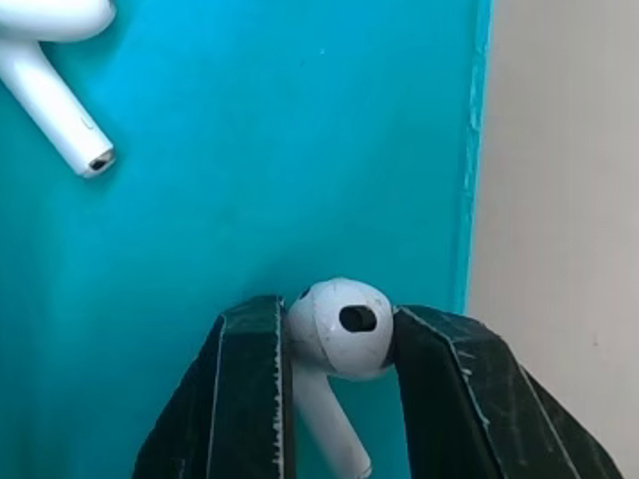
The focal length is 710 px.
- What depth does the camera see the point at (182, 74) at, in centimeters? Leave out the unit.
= 9.8
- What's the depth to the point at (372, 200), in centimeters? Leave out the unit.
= 10.9
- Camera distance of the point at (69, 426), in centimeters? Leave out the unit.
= 10.1
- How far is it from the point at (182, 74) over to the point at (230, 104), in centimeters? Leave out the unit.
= 0.8
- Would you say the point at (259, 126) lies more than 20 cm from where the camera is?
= no
